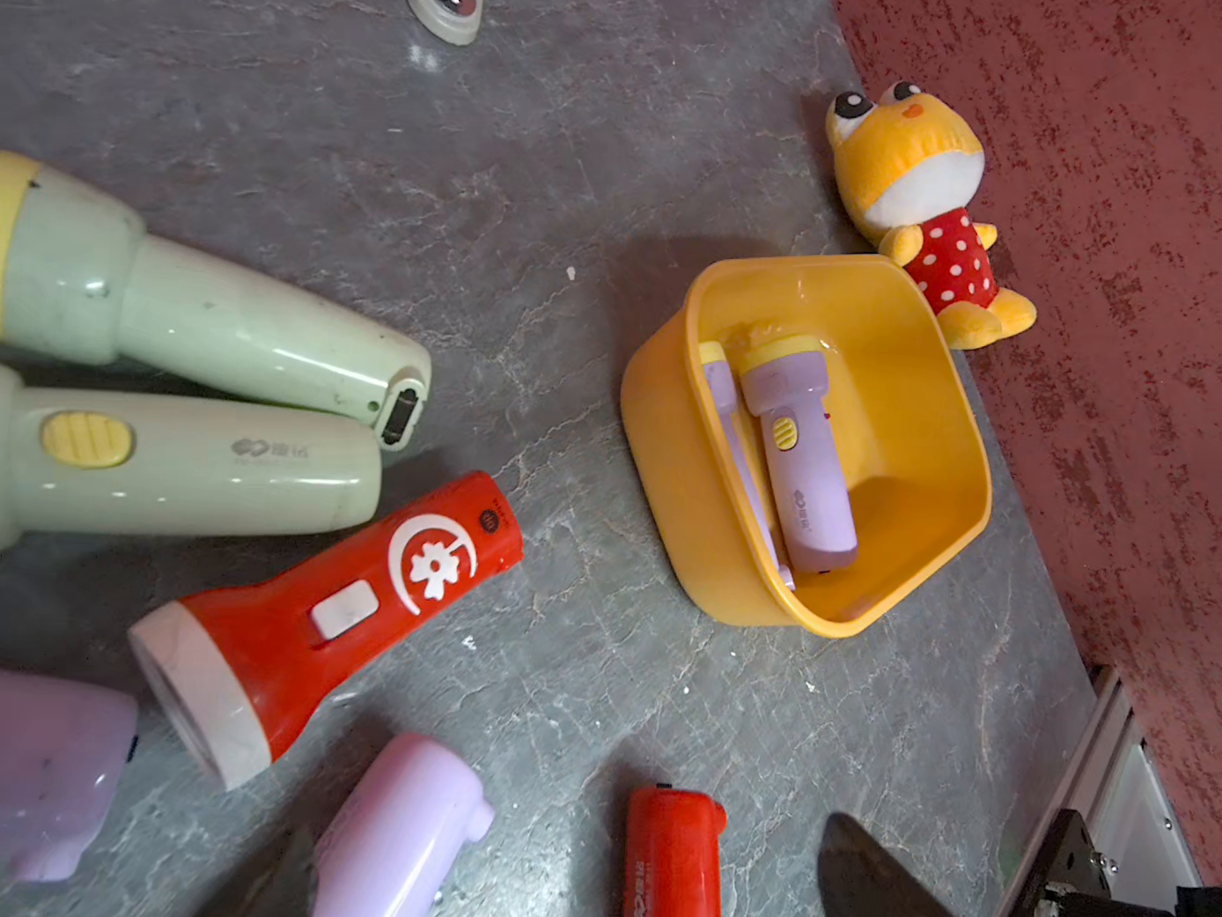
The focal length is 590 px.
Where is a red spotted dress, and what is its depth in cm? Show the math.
Position in the image: (953, 264)
Opposite edges: (927, 221), (964, 300)
Size in pixels = sqrt((964 - 927)^2 + (300 - 221)^2) = 87 px
Physical size: about 6.3 cm
Depth = focal length * physical size / size in pixels = 590 * 6.3 / 87 = 42.7 cm
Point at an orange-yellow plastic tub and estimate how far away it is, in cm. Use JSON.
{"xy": [911, 447], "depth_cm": 40.2}
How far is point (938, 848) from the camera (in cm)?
36.3
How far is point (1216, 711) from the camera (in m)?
0.541
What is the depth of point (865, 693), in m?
0.358
